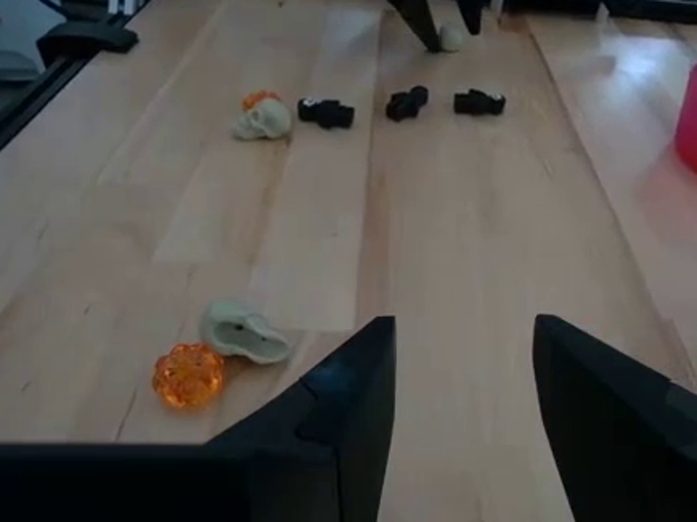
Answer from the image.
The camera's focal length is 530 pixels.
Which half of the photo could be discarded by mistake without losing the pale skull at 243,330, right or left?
right
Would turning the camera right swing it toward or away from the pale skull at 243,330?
away from
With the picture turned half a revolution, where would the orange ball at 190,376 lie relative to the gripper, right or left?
right
